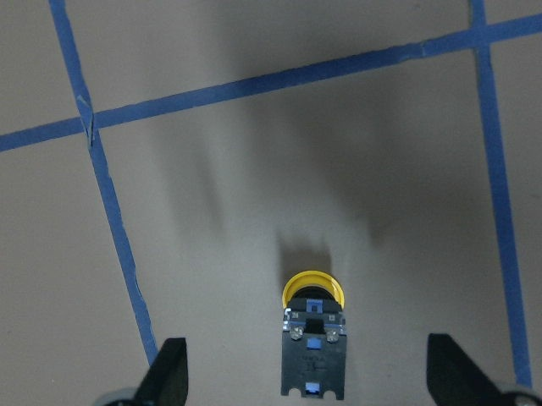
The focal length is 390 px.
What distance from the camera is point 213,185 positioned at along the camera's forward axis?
0.792 ft

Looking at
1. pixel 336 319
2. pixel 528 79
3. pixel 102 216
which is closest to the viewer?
pixel 336 319

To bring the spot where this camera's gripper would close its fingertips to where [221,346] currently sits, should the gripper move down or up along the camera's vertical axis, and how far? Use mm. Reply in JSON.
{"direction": "down", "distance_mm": 36}

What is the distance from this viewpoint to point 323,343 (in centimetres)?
18.9

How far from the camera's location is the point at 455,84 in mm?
220

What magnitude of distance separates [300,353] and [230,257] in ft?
0.26

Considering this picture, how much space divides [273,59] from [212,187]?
0.275 ft

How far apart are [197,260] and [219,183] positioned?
0.05 m

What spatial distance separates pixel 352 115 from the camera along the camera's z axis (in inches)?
8.94

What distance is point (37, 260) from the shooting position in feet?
0.85

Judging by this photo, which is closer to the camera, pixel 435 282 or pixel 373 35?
pixel 373 35

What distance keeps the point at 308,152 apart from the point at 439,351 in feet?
0.43

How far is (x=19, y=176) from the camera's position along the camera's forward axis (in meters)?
0.25

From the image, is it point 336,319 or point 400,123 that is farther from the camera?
point 400,123

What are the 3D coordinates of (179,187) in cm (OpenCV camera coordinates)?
(-5.8, -1.1, 24.3)

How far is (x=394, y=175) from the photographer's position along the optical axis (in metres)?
0.23

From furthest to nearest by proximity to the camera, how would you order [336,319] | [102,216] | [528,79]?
1. [102,216]
2. [528,79]
3. [336,319]

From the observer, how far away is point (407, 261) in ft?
0.79

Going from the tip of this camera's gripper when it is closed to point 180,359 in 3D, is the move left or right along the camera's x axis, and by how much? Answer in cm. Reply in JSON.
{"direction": "left", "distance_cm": 4.5}

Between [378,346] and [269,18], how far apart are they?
0.21 metres

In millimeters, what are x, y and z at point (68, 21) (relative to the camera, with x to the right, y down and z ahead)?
(-121, -109, 232)

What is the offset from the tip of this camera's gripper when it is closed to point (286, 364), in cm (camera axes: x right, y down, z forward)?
(-0.6, 2.1, 3.3)

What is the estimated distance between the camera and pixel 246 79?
0.750 ft

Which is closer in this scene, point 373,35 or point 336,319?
point 336,319

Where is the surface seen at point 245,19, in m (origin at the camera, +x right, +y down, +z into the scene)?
(-0.016, -0.105, 0.224)

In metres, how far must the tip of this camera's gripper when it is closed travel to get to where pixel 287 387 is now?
0.05

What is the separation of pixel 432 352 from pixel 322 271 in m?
0.11
